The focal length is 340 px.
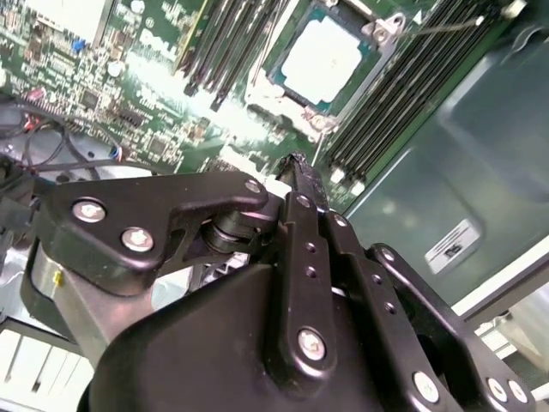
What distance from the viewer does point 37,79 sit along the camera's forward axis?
24.8cm

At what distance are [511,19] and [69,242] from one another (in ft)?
0.909

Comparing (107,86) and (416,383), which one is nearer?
(416,383)

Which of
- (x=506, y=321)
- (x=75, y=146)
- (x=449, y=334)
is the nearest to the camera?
(x=449, y=334)

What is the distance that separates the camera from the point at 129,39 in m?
0.232

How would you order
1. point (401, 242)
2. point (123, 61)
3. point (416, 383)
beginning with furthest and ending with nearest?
1. point (123, 61)
2. point (401, 242)
3. point (416, 383)

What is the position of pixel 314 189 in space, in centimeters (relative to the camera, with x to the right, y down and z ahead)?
(1.8, -0.6, 14.8)

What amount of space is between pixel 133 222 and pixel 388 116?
0.222 meters

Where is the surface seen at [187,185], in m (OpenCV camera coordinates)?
(-0.025, -0.005, 0.099)

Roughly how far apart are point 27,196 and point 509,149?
293 millimetres

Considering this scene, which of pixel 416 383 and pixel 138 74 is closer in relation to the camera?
pixel 416 383

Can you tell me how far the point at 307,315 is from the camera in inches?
2.79

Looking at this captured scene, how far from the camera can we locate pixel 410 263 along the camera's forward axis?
198mm

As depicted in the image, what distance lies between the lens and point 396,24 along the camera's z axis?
0.222 meters

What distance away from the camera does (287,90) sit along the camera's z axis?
0.797 ft

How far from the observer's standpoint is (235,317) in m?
0.072

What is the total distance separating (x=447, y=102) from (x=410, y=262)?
12.5cm

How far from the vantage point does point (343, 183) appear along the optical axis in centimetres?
26.4

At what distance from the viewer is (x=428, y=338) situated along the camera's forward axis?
10.3 centimetres

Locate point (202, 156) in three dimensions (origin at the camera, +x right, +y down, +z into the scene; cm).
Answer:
(-5.7, -3.8, 27.7)

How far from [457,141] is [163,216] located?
201 millimetres

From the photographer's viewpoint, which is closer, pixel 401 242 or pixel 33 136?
pixel 401 242

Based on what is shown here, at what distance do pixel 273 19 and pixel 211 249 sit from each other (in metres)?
0.175
